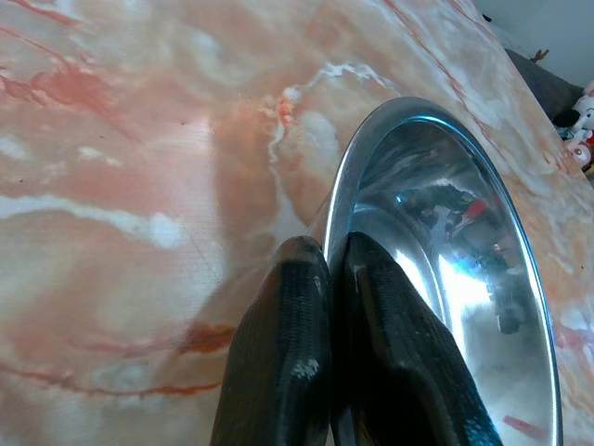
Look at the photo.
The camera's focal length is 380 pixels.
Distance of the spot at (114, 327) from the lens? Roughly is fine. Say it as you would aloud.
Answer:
Thirteen centimetres
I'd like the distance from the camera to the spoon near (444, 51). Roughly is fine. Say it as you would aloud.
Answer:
Can't see any spoon
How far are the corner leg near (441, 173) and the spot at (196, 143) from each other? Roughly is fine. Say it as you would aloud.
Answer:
No corner leg in this image
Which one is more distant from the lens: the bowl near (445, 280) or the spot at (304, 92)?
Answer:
The spot at (304, 92)
